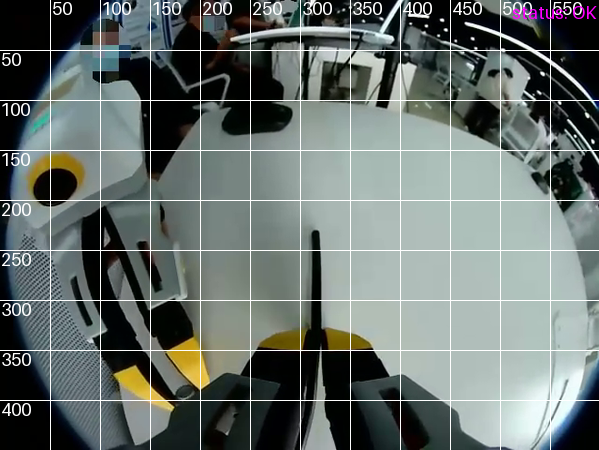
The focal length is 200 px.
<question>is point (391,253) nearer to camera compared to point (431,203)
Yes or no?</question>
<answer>yes</answer>
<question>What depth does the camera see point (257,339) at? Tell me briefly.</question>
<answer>I'd estimate 11.6 centimetres.</answer>
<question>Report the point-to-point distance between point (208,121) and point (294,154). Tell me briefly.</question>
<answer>I'd say 19.0 centimetres.</answer>
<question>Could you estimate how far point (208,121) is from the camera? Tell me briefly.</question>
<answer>Roughly 26.4 centimetres.</answer>
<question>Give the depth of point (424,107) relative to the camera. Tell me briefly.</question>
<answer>The camera is 211.7 centimetres from point (424,107).</answer>
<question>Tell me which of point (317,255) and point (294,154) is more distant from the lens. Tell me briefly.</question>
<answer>Point (294,154) is the more distant one.</answer>
